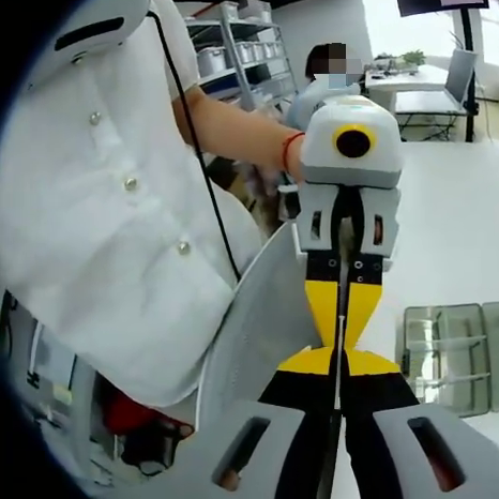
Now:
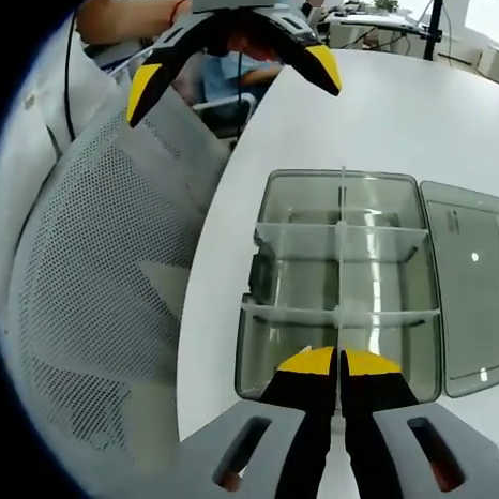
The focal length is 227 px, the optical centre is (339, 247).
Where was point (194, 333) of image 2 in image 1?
hidden
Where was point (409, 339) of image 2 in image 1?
[474, 388]
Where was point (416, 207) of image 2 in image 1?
[479, 319]
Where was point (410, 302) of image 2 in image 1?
[475, 370]
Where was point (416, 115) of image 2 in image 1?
[473, 226]
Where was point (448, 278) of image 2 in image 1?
[494, 356]
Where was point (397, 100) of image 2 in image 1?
[458, 211]
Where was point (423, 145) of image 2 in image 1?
[480, 258]
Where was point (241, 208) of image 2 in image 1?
[374, 322]
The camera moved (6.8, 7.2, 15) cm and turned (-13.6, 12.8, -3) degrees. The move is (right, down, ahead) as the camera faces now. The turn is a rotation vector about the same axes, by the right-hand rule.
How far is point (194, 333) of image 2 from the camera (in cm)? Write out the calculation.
Same point in image 1: hidden, so can't triangulate
Depth by eye ≈ 14.9 cm
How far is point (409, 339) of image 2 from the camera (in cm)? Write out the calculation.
Same point in image 1: (474, 388)
Lens distortion: too large to triangulate
Depth by eye ≈ 15.0 cm
